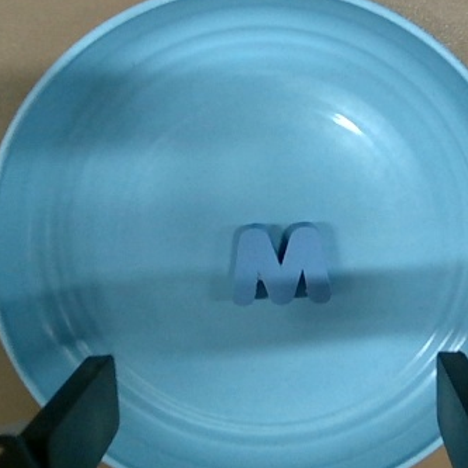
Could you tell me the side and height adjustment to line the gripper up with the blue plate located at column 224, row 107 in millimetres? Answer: 23 millimetres to the left, 75 millimetres up
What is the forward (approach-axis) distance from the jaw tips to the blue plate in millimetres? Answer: 53 millimetres
